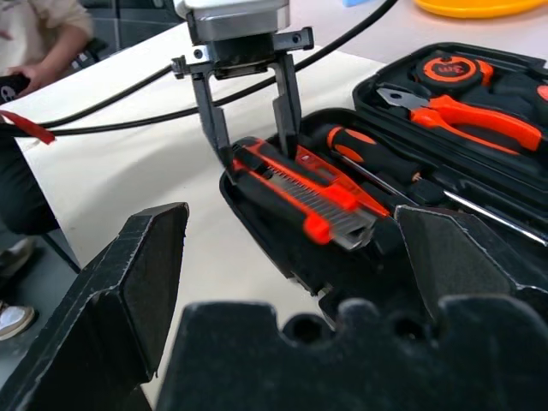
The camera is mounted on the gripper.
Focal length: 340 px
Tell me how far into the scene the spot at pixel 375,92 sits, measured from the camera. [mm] The spot at pixel 375,92 sits about 315mm away.
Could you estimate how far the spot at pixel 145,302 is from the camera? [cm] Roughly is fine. It's roughly 7cm from the lens.
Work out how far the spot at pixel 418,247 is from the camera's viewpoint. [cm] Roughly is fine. 9cm.
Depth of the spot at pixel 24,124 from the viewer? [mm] Around 262mm.
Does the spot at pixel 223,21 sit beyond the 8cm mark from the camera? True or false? true
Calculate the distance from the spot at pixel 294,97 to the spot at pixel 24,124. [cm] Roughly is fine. About 21cm apart.
